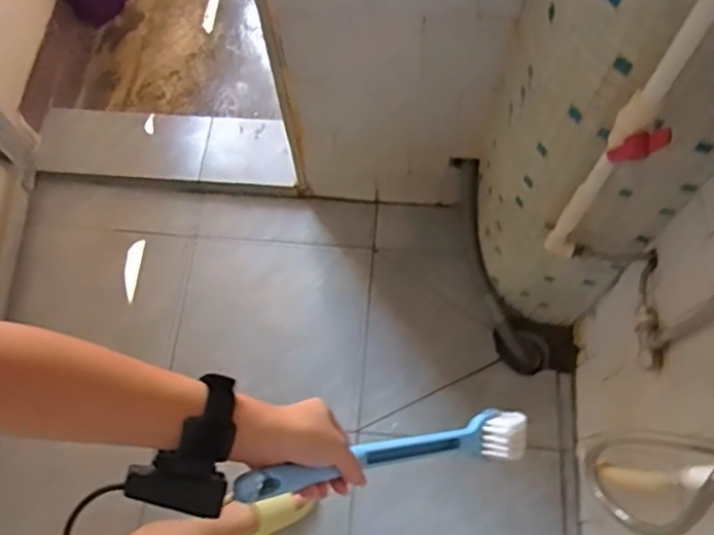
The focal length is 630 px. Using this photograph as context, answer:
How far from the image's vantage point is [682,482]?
560 mm

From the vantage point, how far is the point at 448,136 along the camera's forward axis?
3.948ft

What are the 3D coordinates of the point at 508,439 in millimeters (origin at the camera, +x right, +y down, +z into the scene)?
(154, 175, 641)

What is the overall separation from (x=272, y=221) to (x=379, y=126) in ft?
1.202

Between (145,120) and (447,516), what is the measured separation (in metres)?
1.096

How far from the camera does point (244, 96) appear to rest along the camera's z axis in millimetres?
1676

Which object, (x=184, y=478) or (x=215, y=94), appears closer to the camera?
(x=184, y=478)

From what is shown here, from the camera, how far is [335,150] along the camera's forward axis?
1.300 m

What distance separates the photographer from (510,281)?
1250mm

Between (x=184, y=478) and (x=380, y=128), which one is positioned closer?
(x=184, y=478)

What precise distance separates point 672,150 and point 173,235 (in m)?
1.043

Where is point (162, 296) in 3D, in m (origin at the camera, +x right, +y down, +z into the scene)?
(-0.432, 0.065, 1.399)

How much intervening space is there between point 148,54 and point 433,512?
1.334 meters

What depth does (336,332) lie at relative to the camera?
4.518 feet

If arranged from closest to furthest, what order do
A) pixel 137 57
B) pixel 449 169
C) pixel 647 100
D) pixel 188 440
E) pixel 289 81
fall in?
pixel 188 440 → pixel 647 100 → pixel 289 81 → pixel 449 169 → pixel 137 57

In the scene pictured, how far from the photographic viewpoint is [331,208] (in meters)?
1.444

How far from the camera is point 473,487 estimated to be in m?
1.195

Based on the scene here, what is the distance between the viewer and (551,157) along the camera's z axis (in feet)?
2.931

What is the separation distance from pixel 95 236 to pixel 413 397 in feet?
2.577

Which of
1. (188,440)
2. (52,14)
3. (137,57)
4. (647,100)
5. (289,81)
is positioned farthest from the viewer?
(137,57)

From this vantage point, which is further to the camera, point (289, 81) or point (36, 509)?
point (36, 509)

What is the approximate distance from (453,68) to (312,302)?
1.989 ft

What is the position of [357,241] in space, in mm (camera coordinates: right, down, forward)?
(1, -59, 1423)
